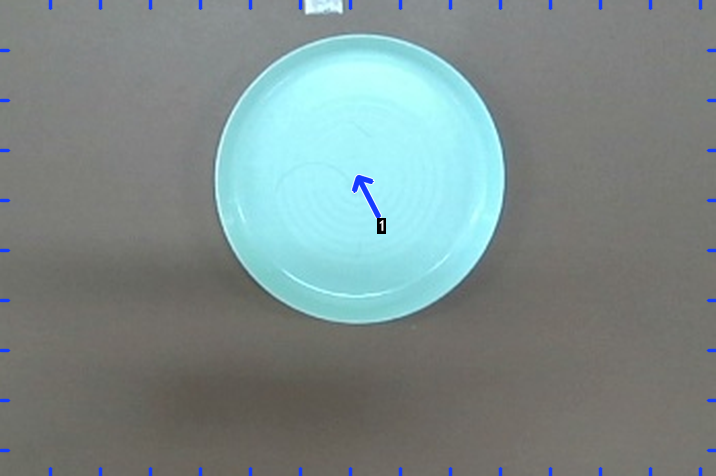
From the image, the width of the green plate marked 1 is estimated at 18.5 centimeters.
